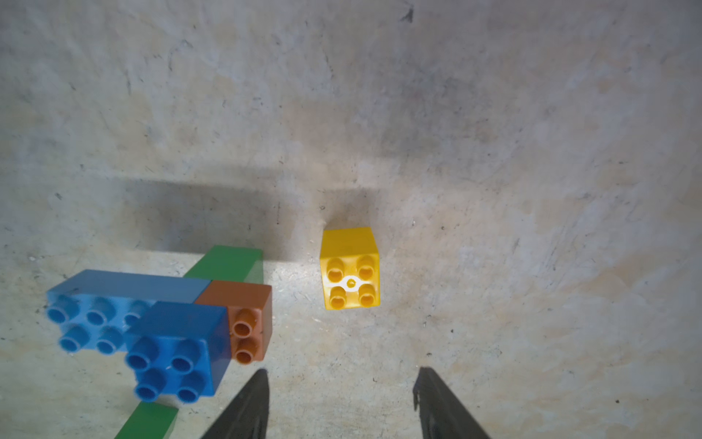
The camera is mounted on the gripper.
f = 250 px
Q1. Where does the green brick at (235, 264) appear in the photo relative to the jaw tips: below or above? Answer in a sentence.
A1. In the photo, the green brick at (235, 264) is above the jaw tips.

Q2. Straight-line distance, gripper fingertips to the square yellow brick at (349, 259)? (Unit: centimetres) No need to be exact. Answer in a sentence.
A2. The square yellow brick at (349, 259) sits 5 cm from the gripper's fingertips.

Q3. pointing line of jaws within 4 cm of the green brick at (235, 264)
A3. No

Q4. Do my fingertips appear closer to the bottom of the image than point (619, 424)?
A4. No.

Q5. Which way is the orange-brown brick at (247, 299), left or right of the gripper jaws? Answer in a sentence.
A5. In this image, the orange-brown brick at (247, 299) sits on the gripper's left.

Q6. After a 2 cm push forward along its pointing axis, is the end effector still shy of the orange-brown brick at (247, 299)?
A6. Yes

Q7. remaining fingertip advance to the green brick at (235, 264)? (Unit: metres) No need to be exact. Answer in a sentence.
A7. Only counting the approach direction, the green brick at (235, 264) is forward of the fingertip plane by 0.06 m.

